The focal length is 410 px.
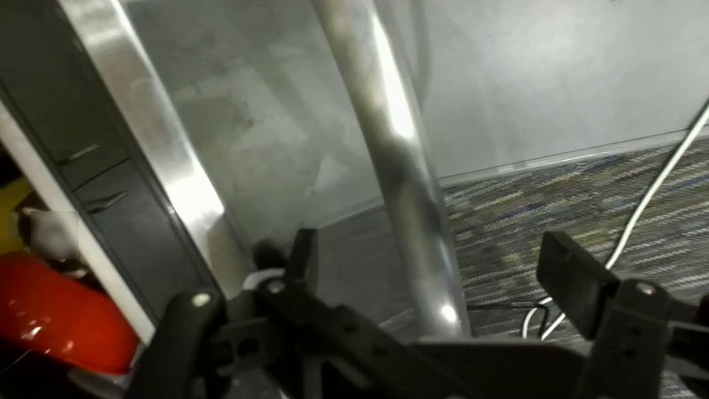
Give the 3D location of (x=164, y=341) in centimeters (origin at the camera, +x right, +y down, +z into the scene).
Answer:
(-4.3, 3.1, 9.0)

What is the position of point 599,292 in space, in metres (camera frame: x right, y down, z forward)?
(0.075, 0.028, 0.125)

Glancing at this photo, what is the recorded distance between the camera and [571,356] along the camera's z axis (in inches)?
3.64

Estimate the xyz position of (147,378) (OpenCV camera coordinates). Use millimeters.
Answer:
(-41, 35, 80)

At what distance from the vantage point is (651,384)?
75mm

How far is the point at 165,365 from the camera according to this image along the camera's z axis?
0.274ft

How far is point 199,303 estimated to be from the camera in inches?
4.04

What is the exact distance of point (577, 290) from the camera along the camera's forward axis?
0.14 metres

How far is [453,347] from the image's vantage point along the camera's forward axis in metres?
0.09

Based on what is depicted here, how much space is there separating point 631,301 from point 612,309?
14 millimetres

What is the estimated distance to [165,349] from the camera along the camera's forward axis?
8.8 cm

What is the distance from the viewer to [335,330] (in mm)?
89

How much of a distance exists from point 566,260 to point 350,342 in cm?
9.4

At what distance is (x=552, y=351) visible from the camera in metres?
0.09
